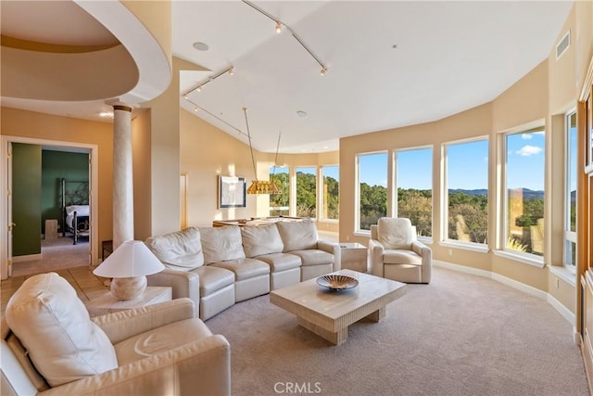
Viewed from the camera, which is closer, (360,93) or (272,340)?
(272,340)

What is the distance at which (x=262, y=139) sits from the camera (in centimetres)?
812

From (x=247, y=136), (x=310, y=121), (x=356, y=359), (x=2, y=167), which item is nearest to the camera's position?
(x=356, y=359)

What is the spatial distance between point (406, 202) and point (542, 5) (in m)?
4.00

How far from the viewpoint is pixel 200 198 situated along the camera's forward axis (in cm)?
770

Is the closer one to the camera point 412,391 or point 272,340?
point 412,391

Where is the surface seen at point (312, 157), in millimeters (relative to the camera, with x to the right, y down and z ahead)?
(572, -1437, 10094)

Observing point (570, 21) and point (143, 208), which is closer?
point (570, 21)

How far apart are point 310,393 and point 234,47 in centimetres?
448

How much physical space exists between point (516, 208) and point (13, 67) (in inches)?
291

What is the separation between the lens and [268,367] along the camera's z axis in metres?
2.34

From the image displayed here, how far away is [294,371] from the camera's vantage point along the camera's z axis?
7.51 feet

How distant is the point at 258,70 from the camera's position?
493 centimetres

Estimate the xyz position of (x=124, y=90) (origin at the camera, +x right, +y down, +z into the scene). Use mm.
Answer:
(-2132, -1333, 3551)

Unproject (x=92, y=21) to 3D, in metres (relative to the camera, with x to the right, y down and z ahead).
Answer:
(-2.13, -1.83, 2.98)

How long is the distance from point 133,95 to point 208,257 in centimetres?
228

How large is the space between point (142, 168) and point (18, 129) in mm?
2023

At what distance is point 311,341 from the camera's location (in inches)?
107

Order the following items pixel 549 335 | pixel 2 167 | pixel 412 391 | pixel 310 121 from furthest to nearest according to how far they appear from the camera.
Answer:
pixel 310 121 → pixel 2 167 → pixel 549 335 → pixel 412 391

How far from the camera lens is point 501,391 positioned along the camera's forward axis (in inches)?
82.0

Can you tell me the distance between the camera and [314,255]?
4.48 metres

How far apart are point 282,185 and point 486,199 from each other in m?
6.45

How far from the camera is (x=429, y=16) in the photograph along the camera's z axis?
326 centimetres
